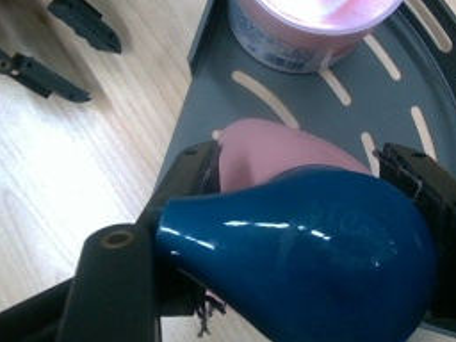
In this image, the depth of the dark grey tray @ (221, 102) is roughly 0.248 meters.
The real width of the blue bulb @ (307, 246) is roughly 0.042 meters.
In this image, the depth of the blue bulb @ (307, 246) is roughly 0.069 meters.
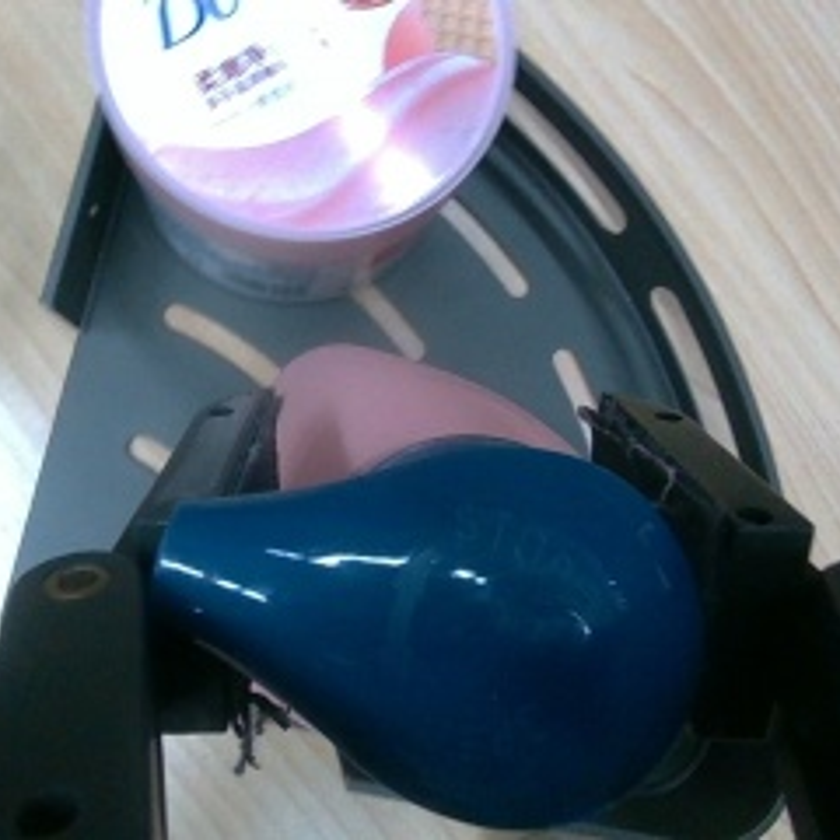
In this image, the depth of the blue bulb @ (449, 596) is roughly 0.069 meters.
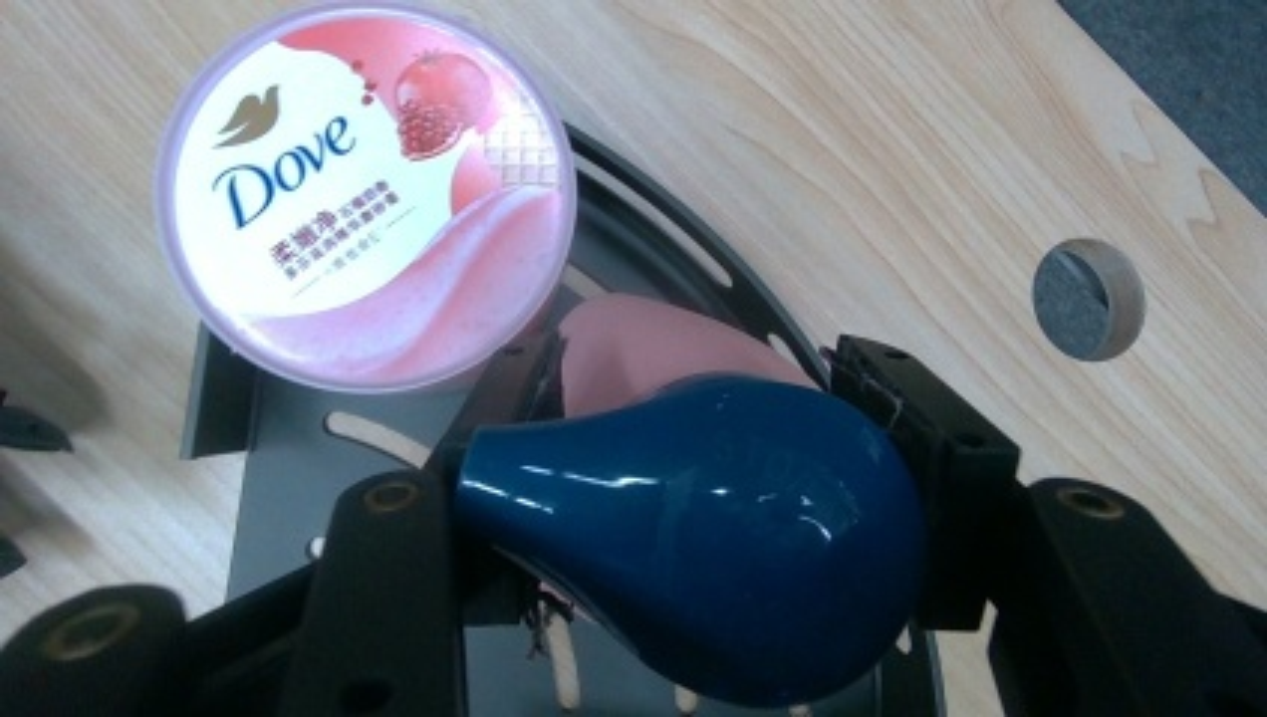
In this image, the depth of the blue bulb @ (709, 506) is roughly 0.069 meters.
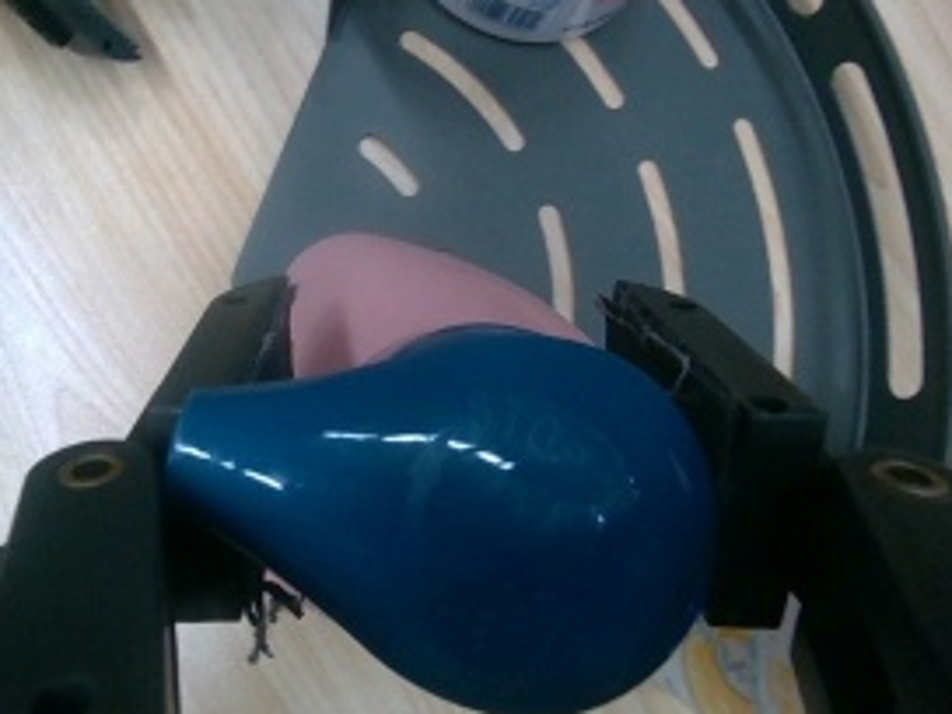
In this image, the depth of the blue bulb @ (463, 484) is roughly 0.070 meters.
